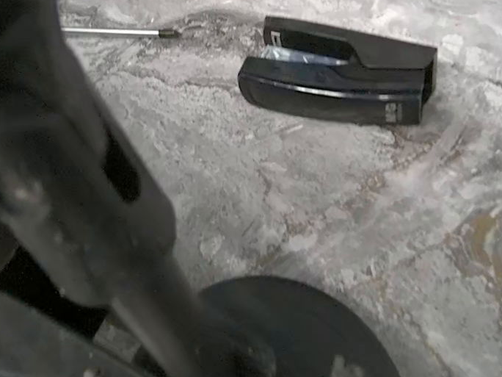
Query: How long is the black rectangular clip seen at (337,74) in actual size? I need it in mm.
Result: Roughly 102 mm.
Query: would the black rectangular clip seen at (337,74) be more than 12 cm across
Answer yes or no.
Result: no
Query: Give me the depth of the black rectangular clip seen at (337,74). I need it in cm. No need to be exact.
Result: Approximately 26 cm.
